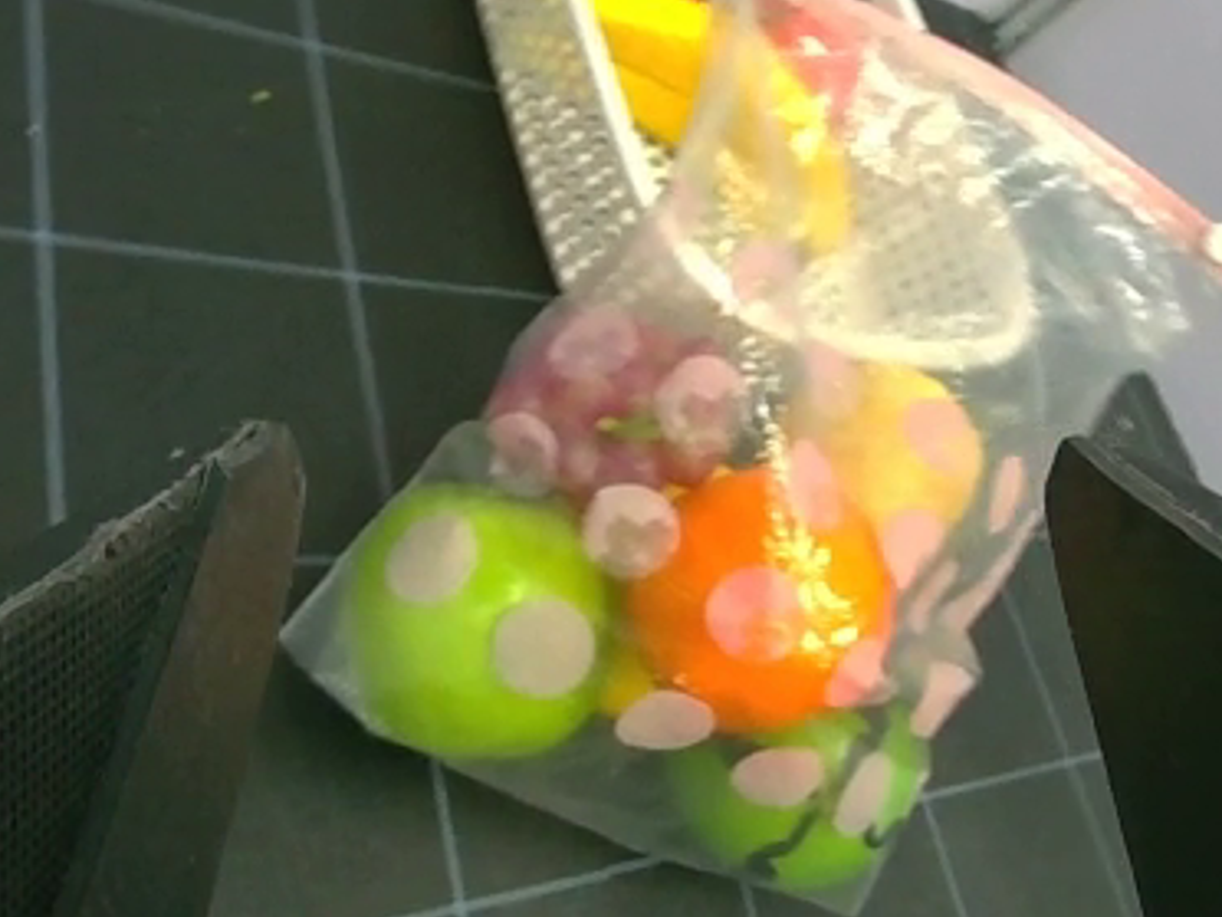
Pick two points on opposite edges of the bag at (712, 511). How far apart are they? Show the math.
Real size ≈ 28.1 cm
Endpoints: (547, 809), (966, 57)
Apparent size = √((966 − 547)² + (809 − 57)²) = 861 px
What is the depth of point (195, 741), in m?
0.116
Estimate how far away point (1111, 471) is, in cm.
12.9
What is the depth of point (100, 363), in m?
0.388
